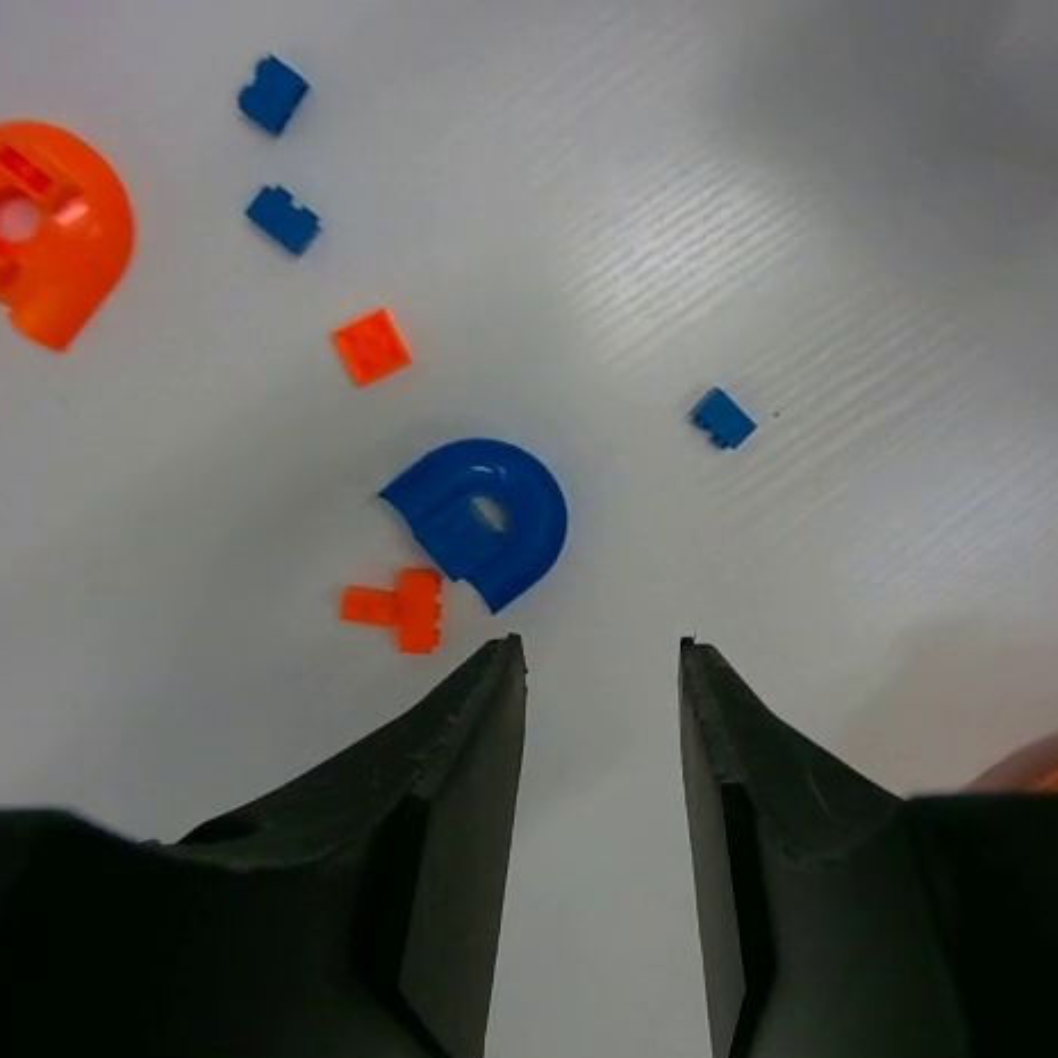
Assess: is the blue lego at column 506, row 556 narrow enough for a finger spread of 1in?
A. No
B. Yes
A
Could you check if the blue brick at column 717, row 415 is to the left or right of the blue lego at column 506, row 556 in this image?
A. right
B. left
A
